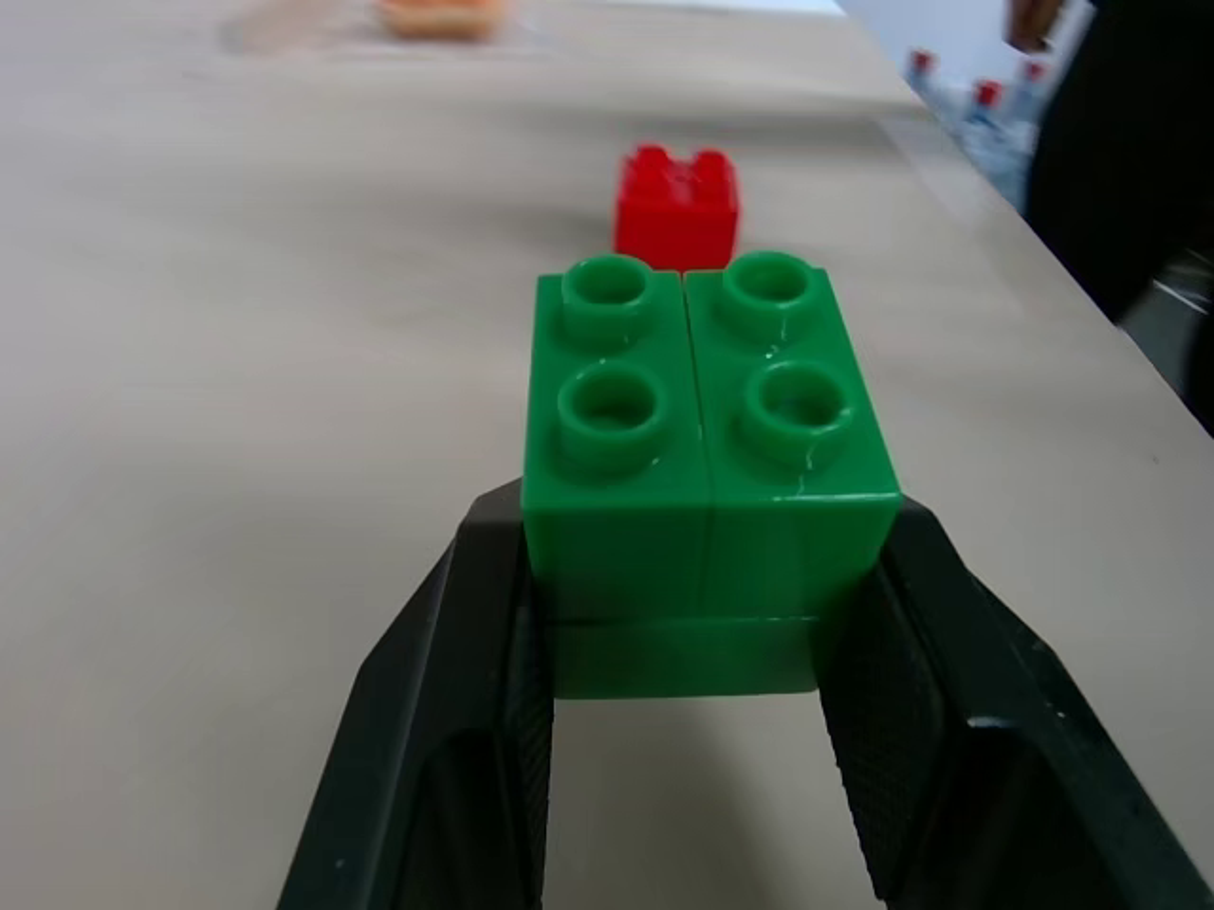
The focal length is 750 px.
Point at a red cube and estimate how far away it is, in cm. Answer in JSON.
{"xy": [676, 207], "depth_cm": 18.7}
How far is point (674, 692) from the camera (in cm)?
8.8
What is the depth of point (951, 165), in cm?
31.6
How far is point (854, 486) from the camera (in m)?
0.067
